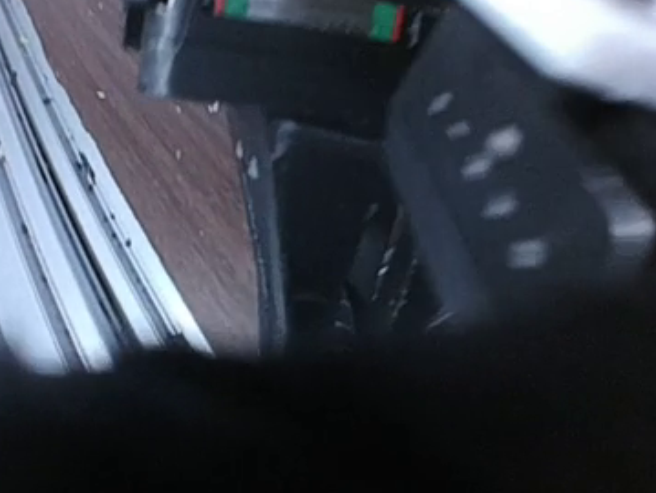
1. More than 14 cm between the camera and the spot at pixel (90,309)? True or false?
true
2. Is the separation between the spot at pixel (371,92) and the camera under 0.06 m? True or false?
false
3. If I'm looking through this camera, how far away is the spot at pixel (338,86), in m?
0.095 m
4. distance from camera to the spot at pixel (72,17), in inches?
12.0 in
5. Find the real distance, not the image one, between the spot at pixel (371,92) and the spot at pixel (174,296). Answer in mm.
137 mm
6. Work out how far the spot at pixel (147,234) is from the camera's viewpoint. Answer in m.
0.226 m
